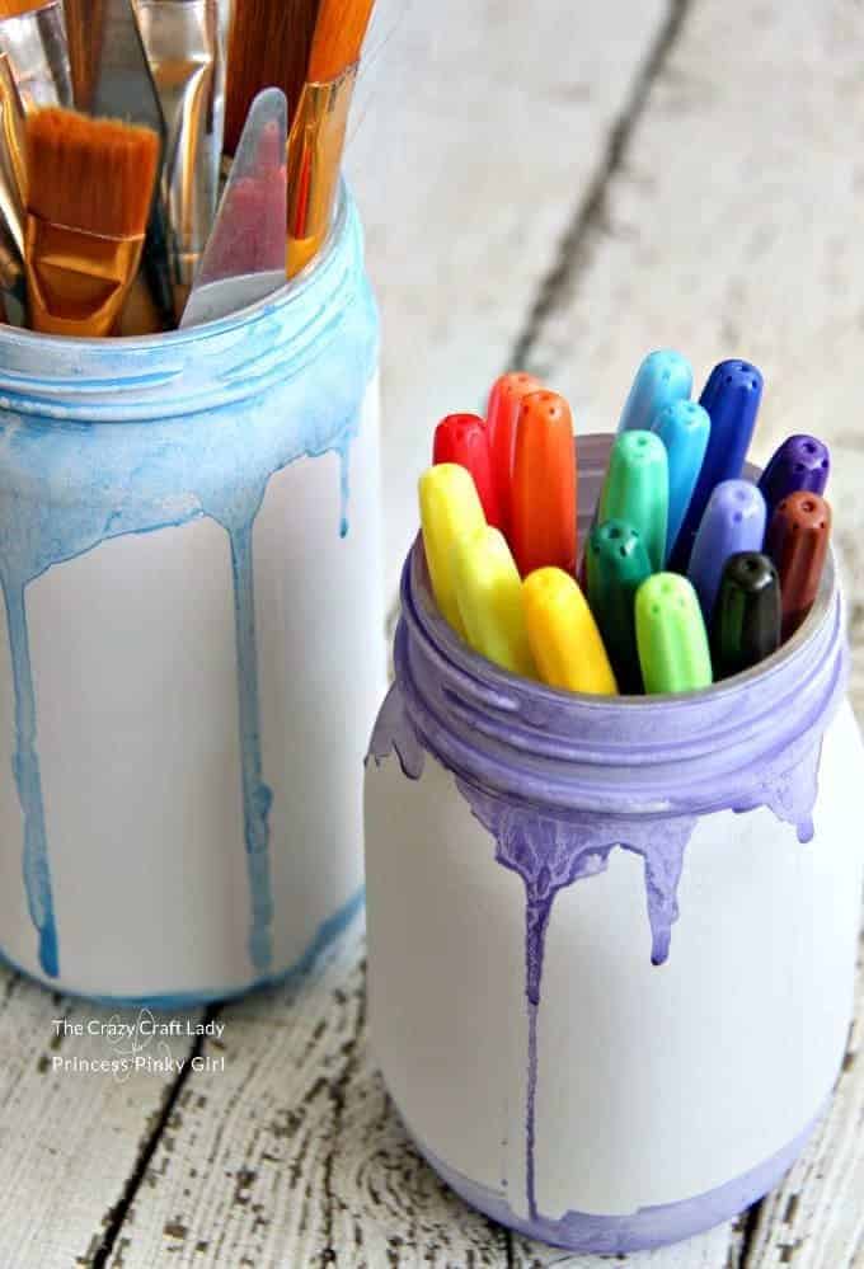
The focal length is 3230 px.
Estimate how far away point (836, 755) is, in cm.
54.5
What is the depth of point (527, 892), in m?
0.530
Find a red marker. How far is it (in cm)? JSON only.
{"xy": [544, 485], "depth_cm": 51.8}
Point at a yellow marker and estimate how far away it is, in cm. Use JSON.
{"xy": [446, 527], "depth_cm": 51.7}
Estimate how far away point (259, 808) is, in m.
0.602
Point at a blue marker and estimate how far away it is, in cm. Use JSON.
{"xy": [723, 442], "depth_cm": 53.4}
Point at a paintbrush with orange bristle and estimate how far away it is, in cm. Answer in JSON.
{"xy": [85, 217], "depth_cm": 52.8}
